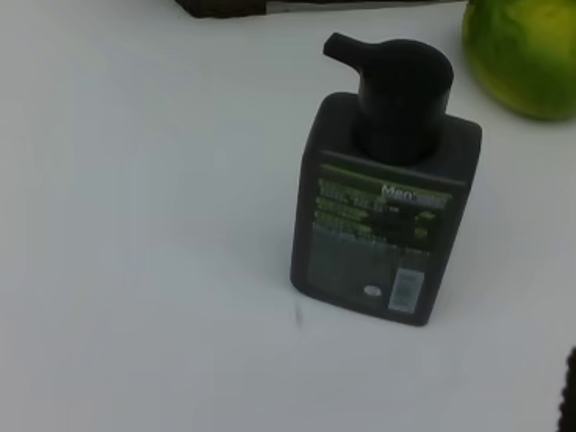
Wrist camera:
Which object has less sideways clearance from the picture's right border, the dark bottle at pixel [390, 165] or the lime? Format: JSON

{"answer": "the lime"}

Which side of the lime, right or left from the camera's view, is nearer to the dark bottle at pixel [390, 165] for a hand to reach in? Format: JSON

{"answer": "left"}

